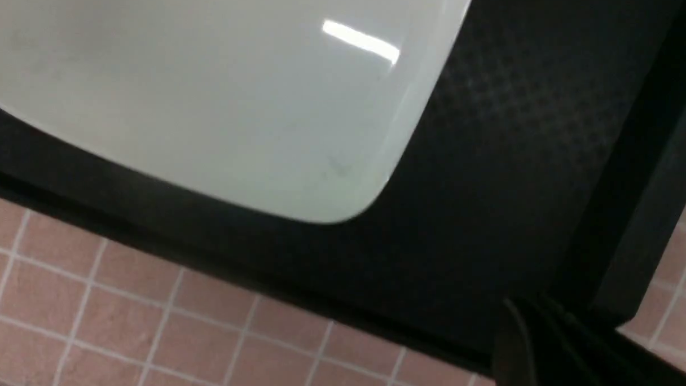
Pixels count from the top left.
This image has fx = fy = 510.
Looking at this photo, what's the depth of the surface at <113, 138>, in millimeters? 300 mm
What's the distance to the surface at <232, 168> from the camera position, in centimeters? 30 cm
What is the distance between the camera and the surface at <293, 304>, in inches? 12 in
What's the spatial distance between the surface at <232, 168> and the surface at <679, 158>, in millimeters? 252 mm
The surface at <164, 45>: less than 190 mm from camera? nope
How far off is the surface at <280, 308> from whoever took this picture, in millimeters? 310 mm
